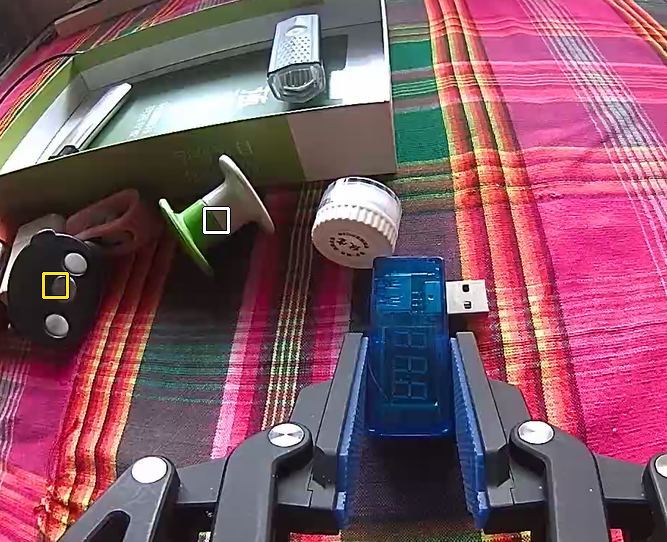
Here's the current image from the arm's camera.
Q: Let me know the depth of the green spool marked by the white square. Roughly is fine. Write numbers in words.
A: one hundred fifty-four millimetres
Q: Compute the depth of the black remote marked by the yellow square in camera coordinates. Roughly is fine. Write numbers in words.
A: one hundred fifty-seven millimetres
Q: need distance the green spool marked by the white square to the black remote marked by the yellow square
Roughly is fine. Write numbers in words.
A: seventy-six millimetres
